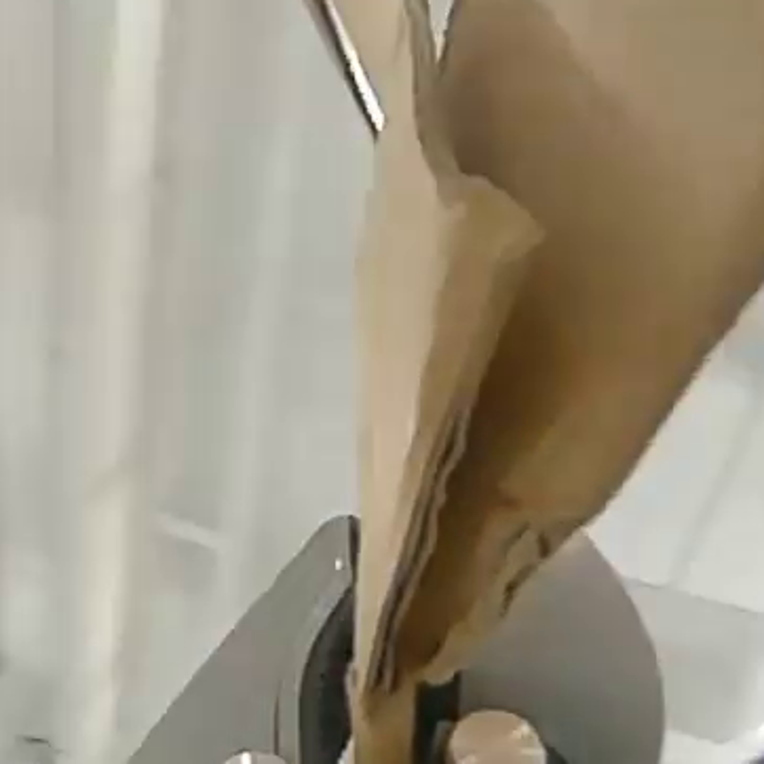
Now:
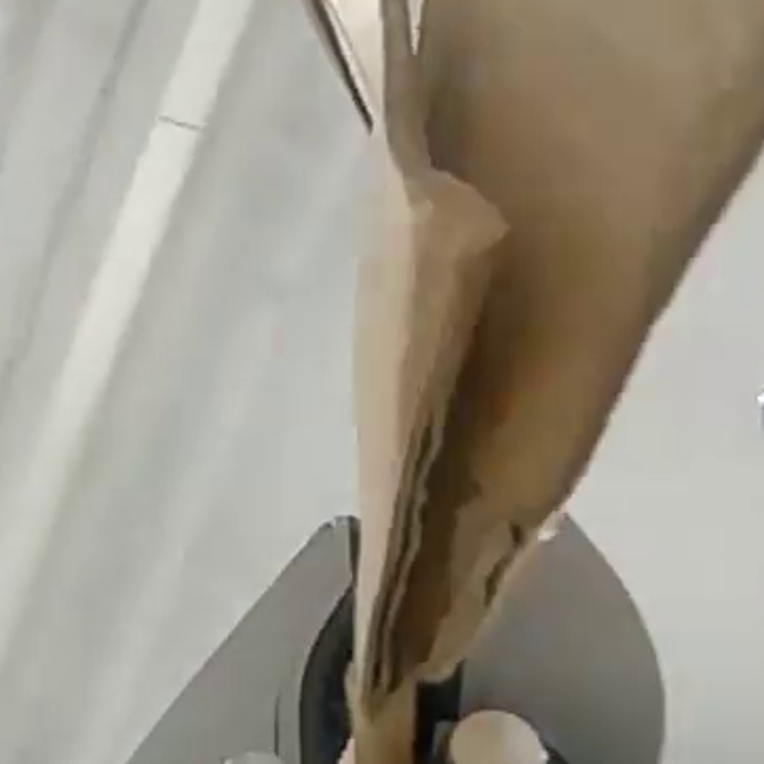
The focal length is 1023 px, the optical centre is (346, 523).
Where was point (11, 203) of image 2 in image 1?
out of view
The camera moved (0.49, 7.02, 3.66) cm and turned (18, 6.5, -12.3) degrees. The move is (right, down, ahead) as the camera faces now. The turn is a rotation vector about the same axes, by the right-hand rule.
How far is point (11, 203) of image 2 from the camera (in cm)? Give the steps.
Match in image 1: out of view, so can't triangulate
Depth ≈ 355.6 cm
